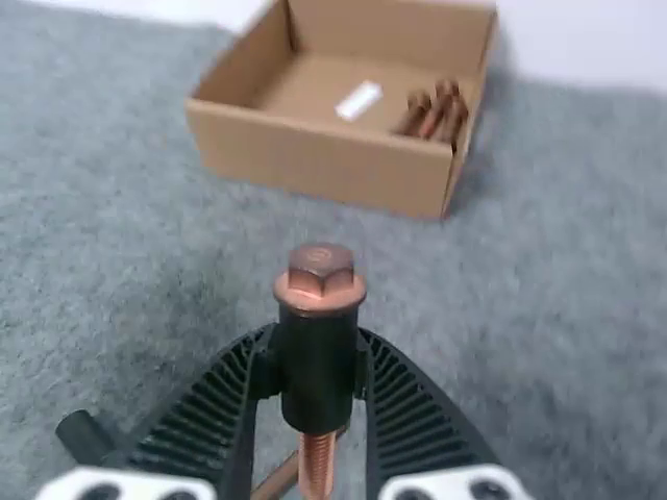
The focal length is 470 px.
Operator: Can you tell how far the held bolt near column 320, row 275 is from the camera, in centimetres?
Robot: About 10.9 centimetres from the camera.
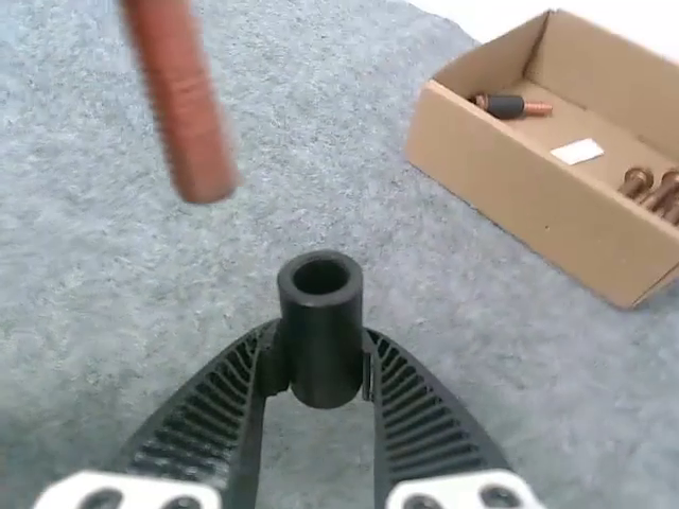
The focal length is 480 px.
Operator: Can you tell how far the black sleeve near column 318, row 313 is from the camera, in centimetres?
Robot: About 10.9 centimetres from the camera.
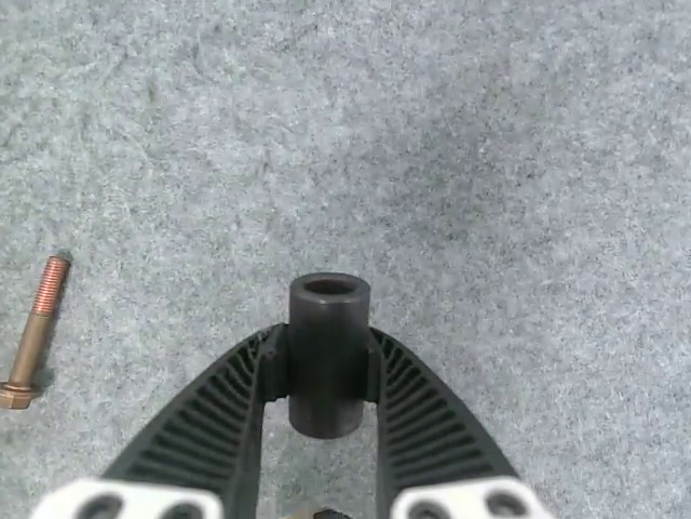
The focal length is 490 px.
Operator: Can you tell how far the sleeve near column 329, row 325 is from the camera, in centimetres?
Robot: About 11.9 centimetres from the camera.
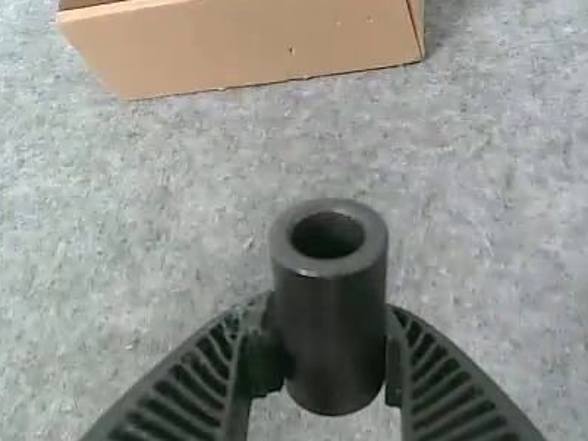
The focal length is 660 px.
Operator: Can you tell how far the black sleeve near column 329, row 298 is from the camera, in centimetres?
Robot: About 11.2 centimetres from the camera.
